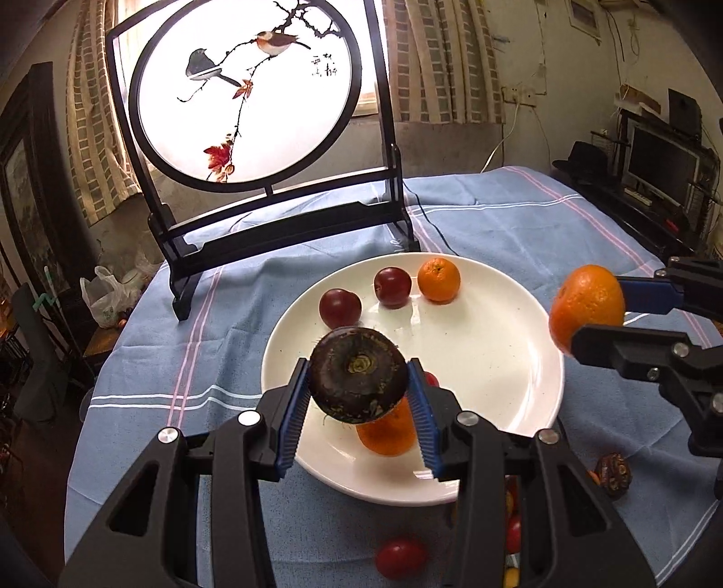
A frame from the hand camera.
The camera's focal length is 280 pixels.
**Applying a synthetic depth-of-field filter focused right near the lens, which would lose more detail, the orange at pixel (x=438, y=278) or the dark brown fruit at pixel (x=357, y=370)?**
the orange

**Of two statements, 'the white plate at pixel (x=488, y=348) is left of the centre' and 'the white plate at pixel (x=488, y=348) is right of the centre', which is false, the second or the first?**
the first

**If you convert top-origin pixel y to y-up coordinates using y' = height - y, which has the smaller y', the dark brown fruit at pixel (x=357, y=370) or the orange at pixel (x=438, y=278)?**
the dark brown fruit

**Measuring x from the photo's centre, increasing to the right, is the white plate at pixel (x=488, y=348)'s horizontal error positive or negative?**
positive

